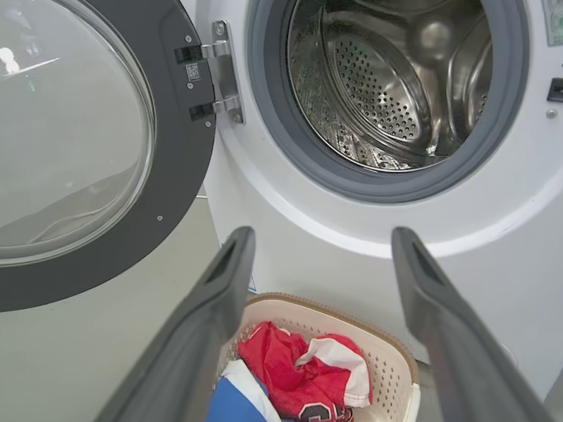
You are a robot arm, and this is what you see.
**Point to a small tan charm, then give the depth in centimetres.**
not in view

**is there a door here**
yes

